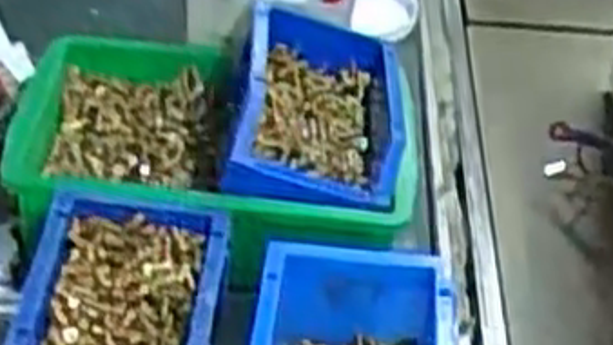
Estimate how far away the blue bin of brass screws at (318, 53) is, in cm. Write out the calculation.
Edges: (327, 22), (301, 202)
Real span ≈ 11.6 cm
Span in the image = √((327 - 301)² + (202 - 22)²) = 182 px
Focal length ≈ 1210 px
Distance = focal length × real span / span in the image = 1210 × 11.6 / 182 = 77.1 cm
